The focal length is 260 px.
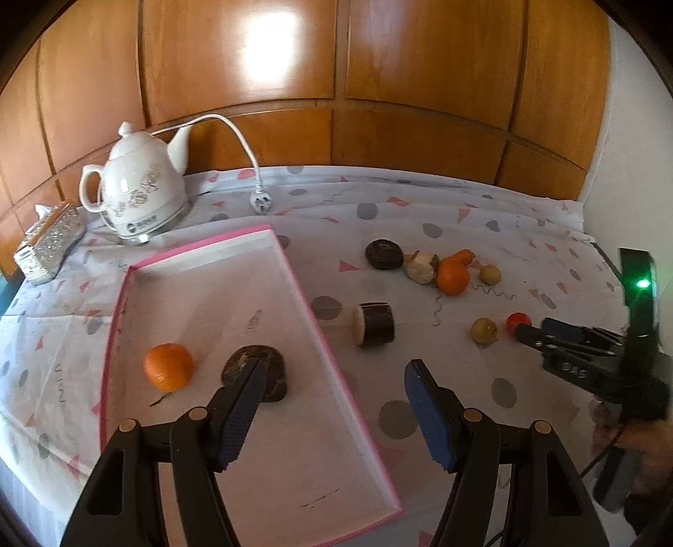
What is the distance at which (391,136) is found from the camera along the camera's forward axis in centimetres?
41.9

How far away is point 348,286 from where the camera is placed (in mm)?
260

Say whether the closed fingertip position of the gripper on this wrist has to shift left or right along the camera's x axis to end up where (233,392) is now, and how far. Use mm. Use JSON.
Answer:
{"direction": "left", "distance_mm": 35}

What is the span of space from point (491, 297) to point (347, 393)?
0.725ft

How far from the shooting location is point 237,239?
27.5 cm

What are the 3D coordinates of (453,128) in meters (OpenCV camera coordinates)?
(0.240, -0.331, 0.400)

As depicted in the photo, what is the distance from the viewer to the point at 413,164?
460mm

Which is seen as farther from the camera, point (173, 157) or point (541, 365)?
point (173, 157)

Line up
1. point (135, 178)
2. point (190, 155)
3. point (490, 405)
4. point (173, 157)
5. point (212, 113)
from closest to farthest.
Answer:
1. point (490, 405)
2. point (135, 178)
3. point (173, 157)
4. point (212, 113)
5. point (190, 155)

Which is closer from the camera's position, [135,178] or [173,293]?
[173,293]

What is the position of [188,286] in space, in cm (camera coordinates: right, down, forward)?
(-15.7, -0.7, 24.9)

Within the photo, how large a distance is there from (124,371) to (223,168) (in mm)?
411

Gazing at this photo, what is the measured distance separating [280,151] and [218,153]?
124 millimetres

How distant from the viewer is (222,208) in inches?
14.74

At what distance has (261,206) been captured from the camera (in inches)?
14.35

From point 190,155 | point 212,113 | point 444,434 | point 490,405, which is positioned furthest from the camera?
point 190,155

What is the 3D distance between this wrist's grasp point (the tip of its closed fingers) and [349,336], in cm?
8.8

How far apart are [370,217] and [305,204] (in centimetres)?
10.6

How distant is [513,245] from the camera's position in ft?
1.147

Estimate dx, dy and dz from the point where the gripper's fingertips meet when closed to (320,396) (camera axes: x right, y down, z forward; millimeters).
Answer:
(-9, 39, 45)

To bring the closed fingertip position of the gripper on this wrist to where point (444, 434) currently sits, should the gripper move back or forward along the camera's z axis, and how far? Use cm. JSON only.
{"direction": "back", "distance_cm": 6.6}

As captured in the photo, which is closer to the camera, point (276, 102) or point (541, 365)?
point (541, 365)

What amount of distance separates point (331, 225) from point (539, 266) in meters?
0.338

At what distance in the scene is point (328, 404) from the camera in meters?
0.172

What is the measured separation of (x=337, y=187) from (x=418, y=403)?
1.313ft

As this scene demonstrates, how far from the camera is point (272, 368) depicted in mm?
168

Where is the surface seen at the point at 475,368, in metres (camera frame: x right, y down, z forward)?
(0.125, 0.067, 0.198)
